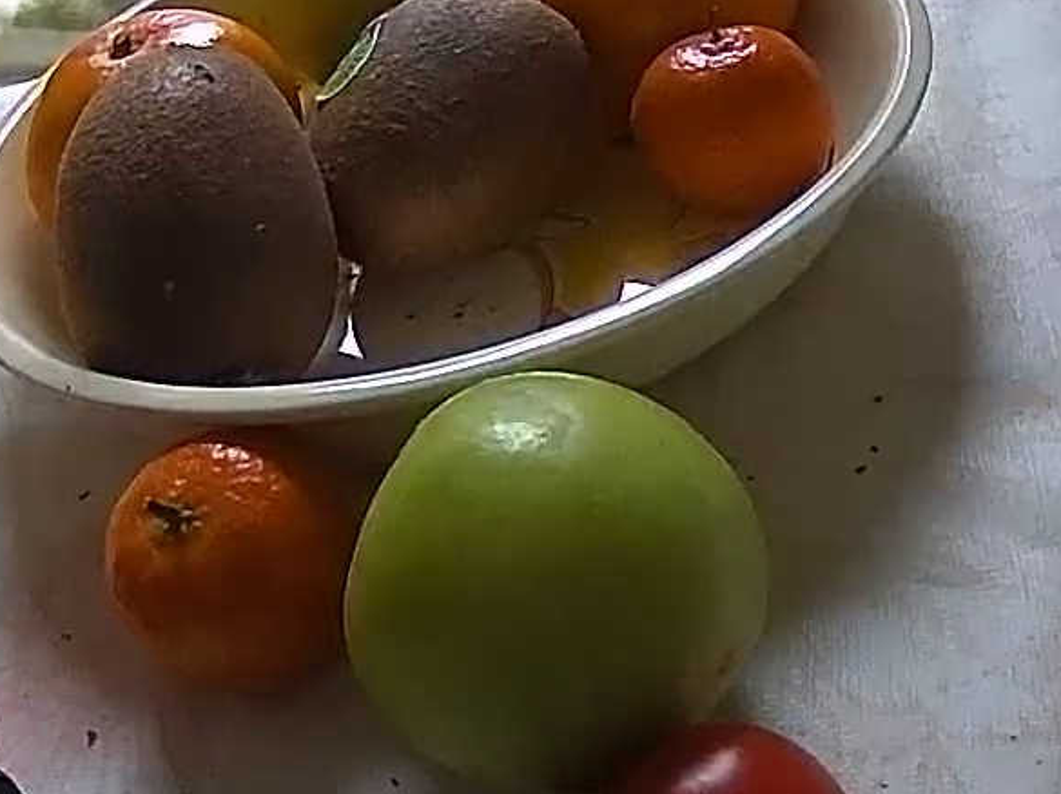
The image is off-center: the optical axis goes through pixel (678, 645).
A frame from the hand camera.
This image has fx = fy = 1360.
**Question:** Report the vector from the camera to the green apple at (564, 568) as three numbers in cm, with axes x right, y down, z forward.
**Answer:** (-1.7, 0.6, 15.2)

